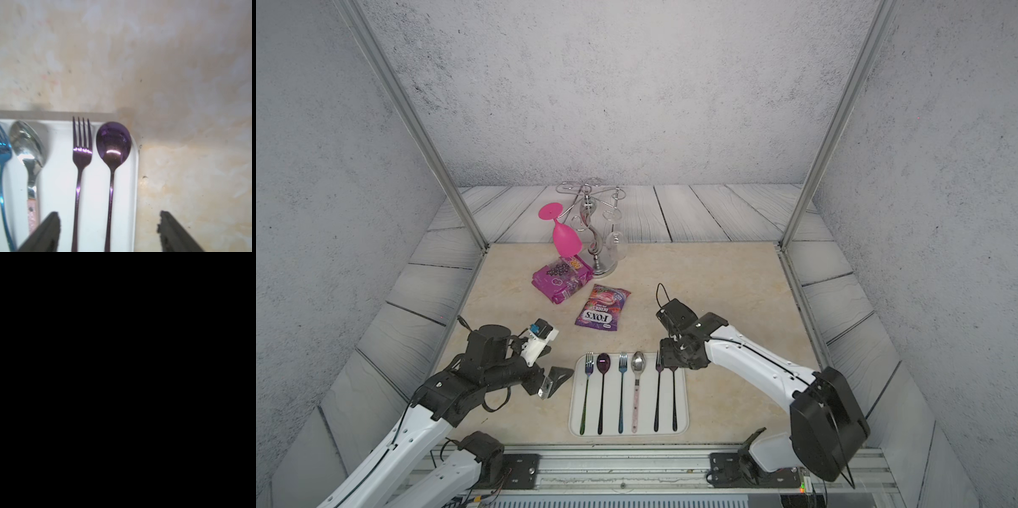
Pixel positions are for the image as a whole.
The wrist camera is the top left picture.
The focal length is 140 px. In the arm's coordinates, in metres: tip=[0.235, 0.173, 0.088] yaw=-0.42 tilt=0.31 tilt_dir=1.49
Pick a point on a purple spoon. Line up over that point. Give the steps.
Purple spoon: pixel (113, 142)
Where the gripper would land: (118, 169)
Gap right in the image ≈ -0.005 m
Gap up in the image ≈ 0.029 m
Image right, in the arm's axes = (cos(yaw), sin(yaw)) = (cos(-0.42), sin(-0.42)) = (0.913, -0.408)
Image up, in the arm's axes = (-sin(yaw), cos(yaw)) = (0.408, 0.913)
Move = gap right * image right + gap up * image up = -0.005 * (0.913, -0.408) + 0.029 * (0.408, 0.913) = (0.007, 0.029) m
New position = tip + move = (0.235, 0.173) + (0.007, 0.029) = (0.242, 0.202) m
Distance to move = sqrt(0.007^2 + 0.029^2) = 0.030 m
Lined up before the move (within 0.02 m)? 0.030 >= 0.02, so no
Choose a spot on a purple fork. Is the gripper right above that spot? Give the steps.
Purple fork: pixel (82, 152)
Where the gripper would land: (118, 169)
Gap right in the image ≈ -0.045 m
Gap up in the image ≈ 0.012 m
Image right, in the arm's axes = (cos(yaw), sin(yaw)) = (cos(-0.42), sin(-0.42)) = (0.913, -0.408)
Image up, in the arm's axes = (-sin(yaw), cos(yaw)) = (0.408, 0.913)
Move = gap right * image right + gap up * image up = -0.045 * (0.913, -0.408) + 0.012 * (0.408, 0.913) = (-0.036, 0.029) m
New position = tip + move = (0.235, 0.173) + (-0.036, 0.029) = (0.199, 0.202) m
Distance to move = sqrt((-0.036)^2 + 0.029^2) = 0.046 m
Lined up (within 0.02 m)? 0.046 >= 0.02, so no
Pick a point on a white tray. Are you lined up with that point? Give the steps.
White tray: pixel (56, 174)
Where the gripper would land: (118, 169)
Gap right in the image ≈ -0.080 m
Gap up in the image ≈ -0.018 m
Image right, in the arm's axes = (cos(yaw), sin(yaw)) = (cos(-0.42), sin(-0.42)) = (0.913, -0.408)
Image up, in the arm's axes = (-sin(yaw), cos(yaw)) = (0.408, 0.913)
Move = gap right * image right + gap up * image up = -0.080 * (0.913, -0.408) + (-0.018) * (0.408, 0.913) = (-0.080, 0.016) m
New position = tip + move = (0.235, 0.173) + (-0.080, 0.016) = (0.155, 0.189) m
Distance to move = sqrt((-0.080)^2 + 0.016^2) = 0.082 m
Lined up (within 0.02 m)? 0.082 >= 0.02, so no
